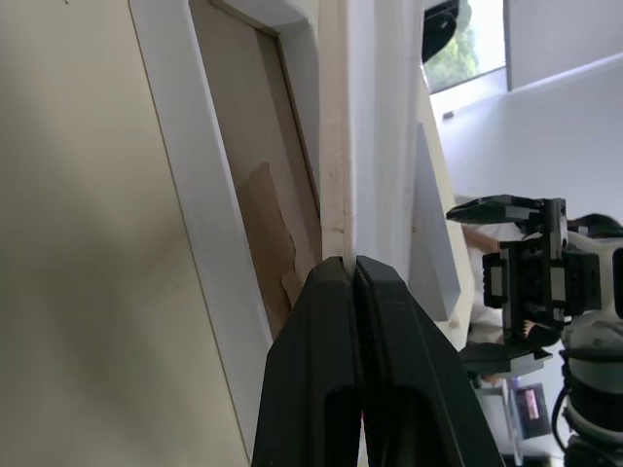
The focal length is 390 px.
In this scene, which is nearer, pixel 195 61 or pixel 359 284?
pixel 359 284

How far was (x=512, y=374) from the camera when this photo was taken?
23.0 centimetres

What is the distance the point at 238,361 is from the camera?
5.70 inches

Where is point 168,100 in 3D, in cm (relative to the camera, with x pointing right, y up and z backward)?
(-5.1, 4.8, -13.6)

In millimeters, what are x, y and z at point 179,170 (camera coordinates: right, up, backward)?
(-47, 24, -138)

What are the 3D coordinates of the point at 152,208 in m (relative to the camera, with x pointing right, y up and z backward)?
(-0.053, 0.009, -0.129)

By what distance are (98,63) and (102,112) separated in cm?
1.6

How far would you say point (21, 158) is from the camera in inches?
3.77

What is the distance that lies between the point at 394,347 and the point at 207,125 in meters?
0.106

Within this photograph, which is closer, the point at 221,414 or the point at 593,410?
the point at 221,414

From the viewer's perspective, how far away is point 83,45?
116 mm

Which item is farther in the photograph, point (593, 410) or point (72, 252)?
point (593, 410)

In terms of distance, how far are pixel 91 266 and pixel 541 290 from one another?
0.239m

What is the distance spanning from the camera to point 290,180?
0.223m

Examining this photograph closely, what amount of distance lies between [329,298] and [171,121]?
99 mm

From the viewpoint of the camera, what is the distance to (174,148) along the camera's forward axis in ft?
0.450

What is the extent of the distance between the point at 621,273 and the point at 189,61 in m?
0.242

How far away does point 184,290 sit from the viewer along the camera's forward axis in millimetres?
135

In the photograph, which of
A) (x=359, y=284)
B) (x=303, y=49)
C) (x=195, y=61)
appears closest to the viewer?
(x=359, y=284)

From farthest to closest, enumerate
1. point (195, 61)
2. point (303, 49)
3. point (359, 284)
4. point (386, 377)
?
point (303, 49), point (195, 61), point (359, 284), point (386, 377)

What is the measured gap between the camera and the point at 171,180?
140mm

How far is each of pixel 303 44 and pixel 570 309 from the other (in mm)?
228

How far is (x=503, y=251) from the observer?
25.3 cm
